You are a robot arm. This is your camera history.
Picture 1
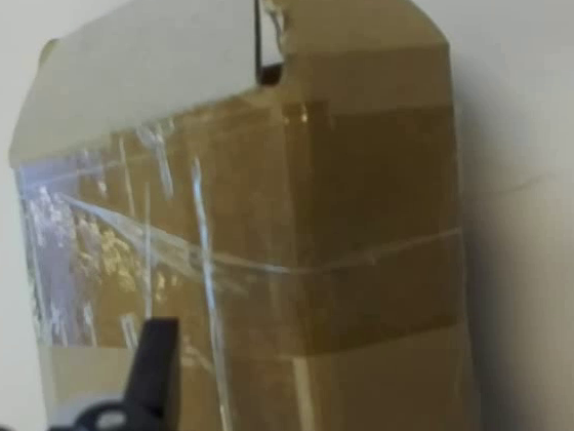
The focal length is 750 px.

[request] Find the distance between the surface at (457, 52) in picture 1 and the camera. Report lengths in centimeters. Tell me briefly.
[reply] 21 centimeters or so.
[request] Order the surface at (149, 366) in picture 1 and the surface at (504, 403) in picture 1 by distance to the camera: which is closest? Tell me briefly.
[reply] It's the surface at (149, 366) in picture 1.
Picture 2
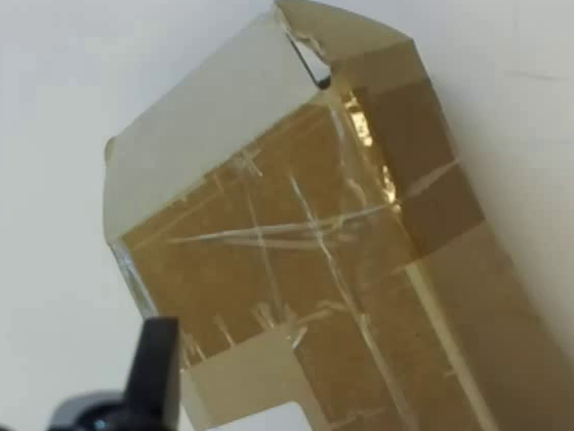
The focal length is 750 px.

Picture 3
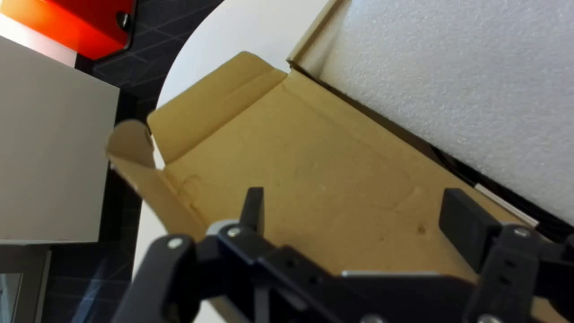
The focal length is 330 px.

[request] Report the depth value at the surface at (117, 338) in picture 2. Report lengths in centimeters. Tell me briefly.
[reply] 36 centimeters from the camera.
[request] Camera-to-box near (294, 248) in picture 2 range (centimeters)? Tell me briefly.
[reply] It's roughly 23 centimeters from the lens.
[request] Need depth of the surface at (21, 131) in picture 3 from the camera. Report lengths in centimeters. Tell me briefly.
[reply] Its depth is about 125 centimeters.
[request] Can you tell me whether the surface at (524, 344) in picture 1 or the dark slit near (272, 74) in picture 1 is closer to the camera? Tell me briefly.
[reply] It's the dark slit near (272, 74) in picture 1.
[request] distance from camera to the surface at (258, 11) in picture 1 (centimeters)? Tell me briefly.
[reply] Roughly 18 centimeters.
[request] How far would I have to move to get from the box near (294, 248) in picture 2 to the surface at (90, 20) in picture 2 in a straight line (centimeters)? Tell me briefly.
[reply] Roughly 18 centimeters.
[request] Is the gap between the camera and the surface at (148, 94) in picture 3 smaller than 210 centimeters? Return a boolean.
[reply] true
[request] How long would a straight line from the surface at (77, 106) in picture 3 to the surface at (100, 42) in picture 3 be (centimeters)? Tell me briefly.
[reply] I'd say 52 centimeters.
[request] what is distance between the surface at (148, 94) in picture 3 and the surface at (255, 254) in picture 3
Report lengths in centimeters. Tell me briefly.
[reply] Somewhere around 174 centimeters.
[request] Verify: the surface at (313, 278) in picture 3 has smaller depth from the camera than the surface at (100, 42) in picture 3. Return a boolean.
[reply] true
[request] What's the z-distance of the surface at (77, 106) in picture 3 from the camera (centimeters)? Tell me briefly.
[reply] Roughly 144 centimeters from the viewpoint.
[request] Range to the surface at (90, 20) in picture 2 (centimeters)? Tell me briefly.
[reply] It's about 35 centimeters away.
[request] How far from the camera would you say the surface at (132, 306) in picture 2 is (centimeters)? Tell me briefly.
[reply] The surface at (132, 306) in picture 2 sits about 36 centimeters away.
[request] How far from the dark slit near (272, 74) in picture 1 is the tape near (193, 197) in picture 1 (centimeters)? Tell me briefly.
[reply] About 3 centimeters.
